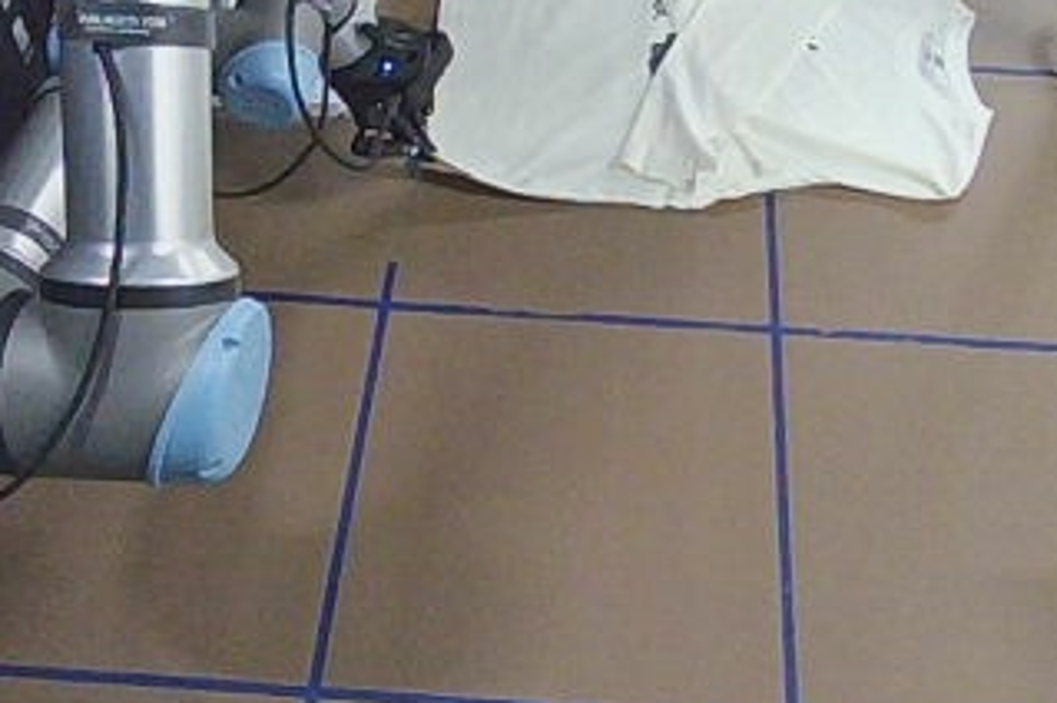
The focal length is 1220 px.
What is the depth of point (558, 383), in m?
1.20
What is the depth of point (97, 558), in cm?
108.9
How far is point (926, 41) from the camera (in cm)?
147.0
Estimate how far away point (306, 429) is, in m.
1.17
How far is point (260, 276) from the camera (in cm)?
126.9
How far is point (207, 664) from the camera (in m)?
1.03
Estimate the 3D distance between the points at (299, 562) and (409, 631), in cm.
12.0
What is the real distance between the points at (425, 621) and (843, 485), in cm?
40.0
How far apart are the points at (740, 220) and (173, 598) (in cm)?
68.7
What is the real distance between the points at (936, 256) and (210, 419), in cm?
85.4
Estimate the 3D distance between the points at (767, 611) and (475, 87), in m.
0.70
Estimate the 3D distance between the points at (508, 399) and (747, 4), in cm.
63.9
